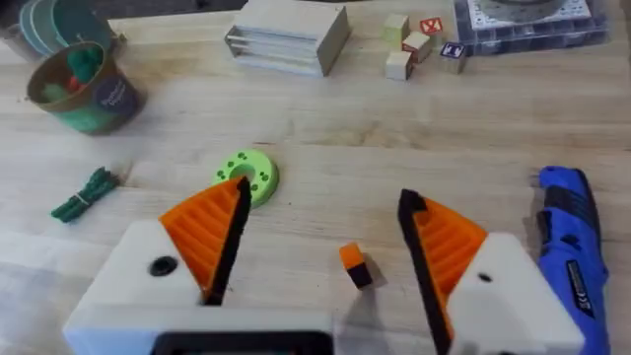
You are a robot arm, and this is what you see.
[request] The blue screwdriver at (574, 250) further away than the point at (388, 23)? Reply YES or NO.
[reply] NO
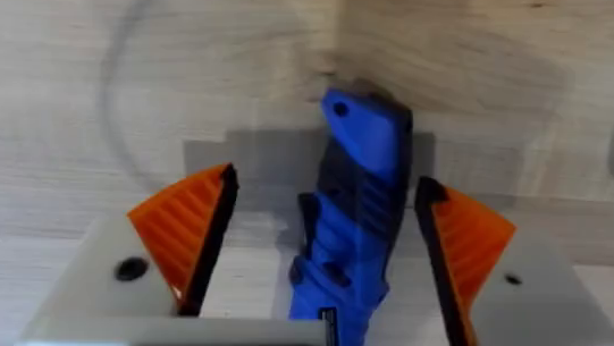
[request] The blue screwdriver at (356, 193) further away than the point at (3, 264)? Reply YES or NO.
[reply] NO
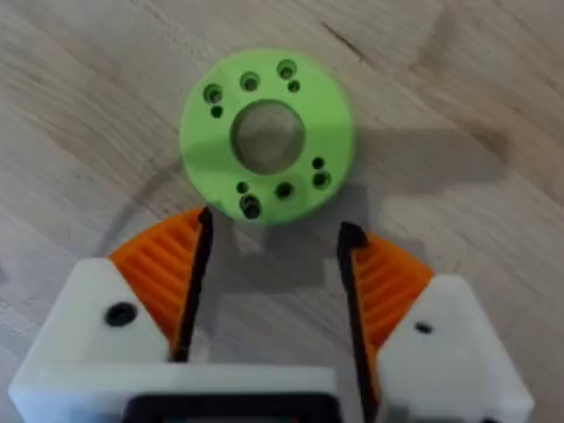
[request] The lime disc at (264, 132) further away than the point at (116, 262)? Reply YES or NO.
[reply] YES
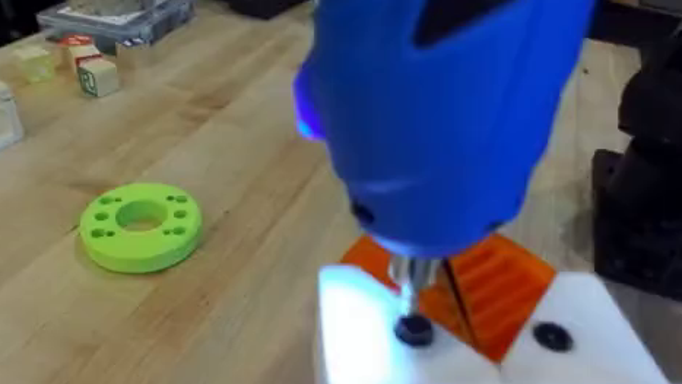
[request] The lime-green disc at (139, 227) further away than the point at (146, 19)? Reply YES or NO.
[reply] NO
